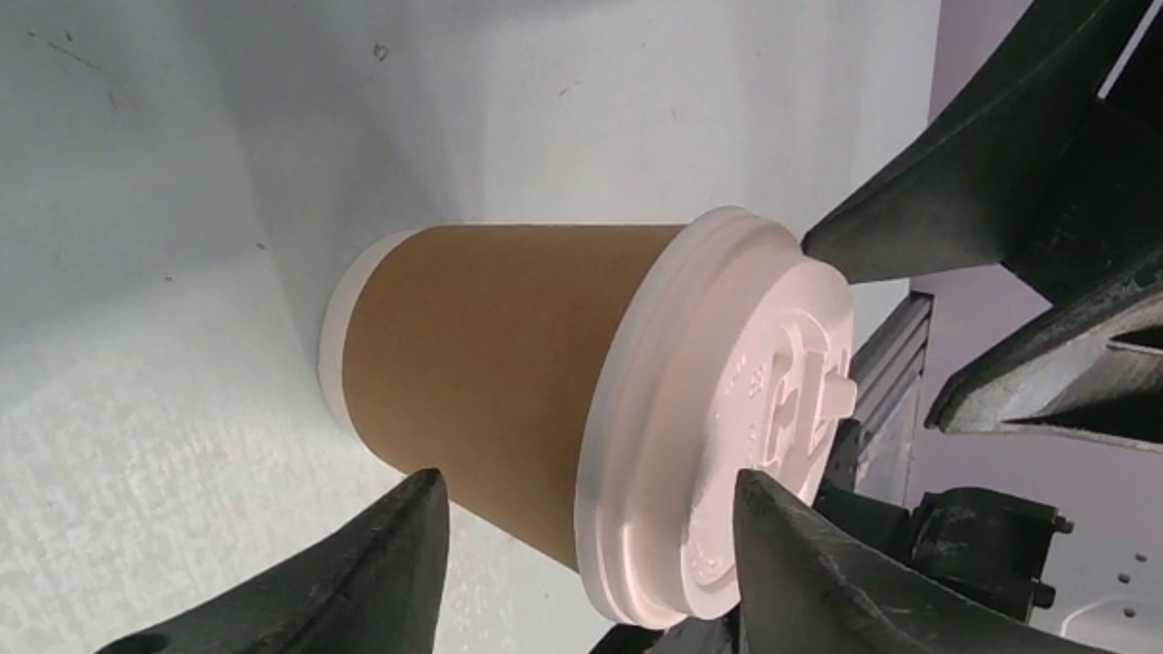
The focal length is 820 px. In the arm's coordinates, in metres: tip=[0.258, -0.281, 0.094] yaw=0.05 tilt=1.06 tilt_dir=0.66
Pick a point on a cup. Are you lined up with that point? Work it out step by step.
Cup: at (584, 364)
Spot straight below the gripper: (588, 485)
Error right in the picture ≈ 0.005 m
Error up in the picture ≈ 0.021 m
Picture right, in the arm's axes = (cos(yaw), sin(yaw)) = (cos(0.05), sin(0.05)) = (0.999, 0.050)
Picture up, in the arm's axes = (-sin(yaw), cos(yaw)) = (-0.050, 0.999)
Move = error right * picture right + error up * picture up = 0.005 * (0.999, 0.050) + 0.021 * (-0.050, 0.999) = (0.004, 0.021) m
Goal = tip + move = (0.258, -0.281) + (0.004, 0.021) = (0.262, -0.260) m
Length of the move = sqrt(0.004^2 + 0.021^2) = 0.021 m
Lined up (within 0.02 m)? 0.021 >= 0.02, so no
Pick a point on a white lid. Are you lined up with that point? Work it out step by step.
White lid: at (725, 394)
Spot straight below the gripper: (588, 485)
Error right in the picture ≈ 0.019 m
Error up in the picture ≈ 0.015 m
Picture right, in the arm's axes = (cos(yaw), sin(yaw)) = (cos(0.05), sin(0.05)) = (0.999, 0.050)
Picture up, in the arm's axes = (-sin(yaw), cos(yaw)) = (-0.050, 0.999)
Move = error right * picture right + error up * picture up = 0.019 * (0.999, 0.050) + 0.015 * (-0.050, 0.999) = (0.018, 0.016) m
Goal = tip + move = (0.258, -0.281) + (0.018, 0.016) = (0.276, -0.265) m
Length of the move = sqrt(0.018^2 + 0.016^2) = 0.024 m
Lined up (within 0.02 m)? 0.024 >= 0.02, so no
